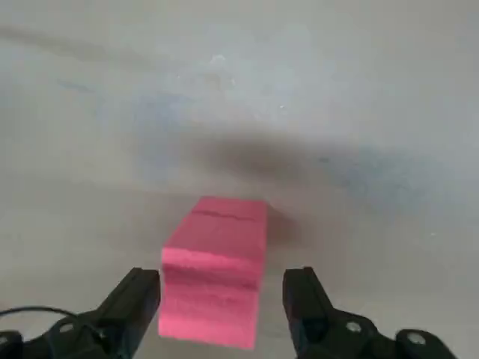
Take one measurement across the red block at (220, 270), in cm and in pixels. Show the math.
Physical size ≈ 5.5 cm
Edges: (162, 264), (261, 275)
Size in the image = sqrt((261 - 162)^2 + (275 - 264)^2) = 100 px
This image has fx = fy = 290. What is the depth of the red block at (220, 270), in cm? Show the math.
Depth = focal length * physical size / size in the image = 290 * 5.5 / 100 = 15.9 cm
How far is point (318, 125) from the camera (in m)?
0.26
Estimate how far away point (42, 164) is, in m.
0.28
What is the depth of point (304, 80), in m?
0.25
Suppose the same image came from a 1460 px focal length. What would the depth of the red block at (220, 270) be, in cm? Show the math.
Depth = focal length * physical size / size in the image = 1460 * 5.5 / 100 = 80.3 cm
